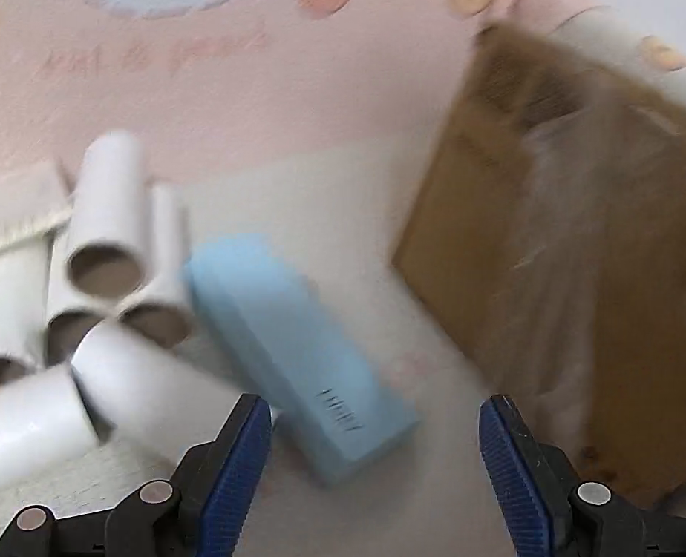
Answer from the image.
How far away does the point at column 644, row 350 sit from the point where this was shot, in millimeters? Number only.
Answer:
184
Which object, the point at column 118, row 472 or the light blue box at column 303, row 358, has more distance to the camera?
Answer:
light blue box at column 303, row 358
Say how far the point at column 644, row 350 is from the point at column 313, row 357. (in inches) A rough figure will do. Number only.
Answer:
7
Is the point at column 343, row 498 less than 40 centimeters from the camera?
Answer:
yep
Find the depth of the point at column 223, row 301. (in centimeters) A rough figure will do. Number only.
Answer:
26
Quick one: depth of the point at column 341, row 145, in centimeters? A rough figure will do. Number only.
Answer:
48
